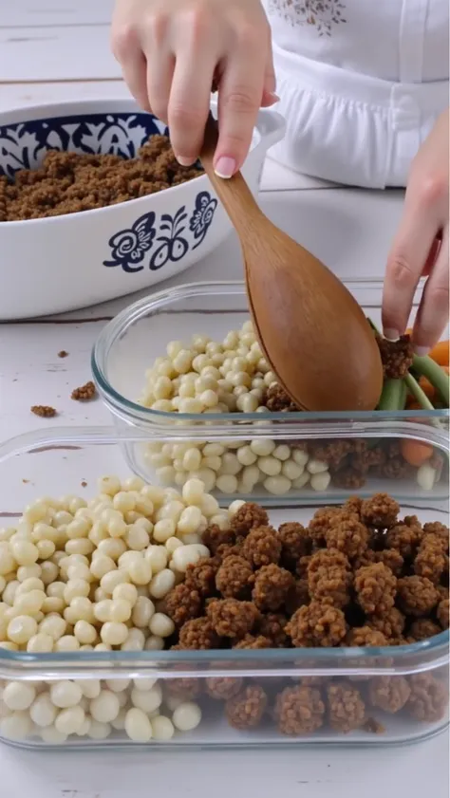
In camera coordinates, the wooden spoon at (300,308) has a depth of 78.3 cm.
